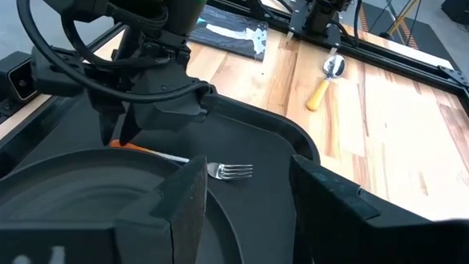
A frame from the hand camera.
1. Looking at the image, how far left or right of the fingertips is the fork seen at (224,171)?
0.014 m left
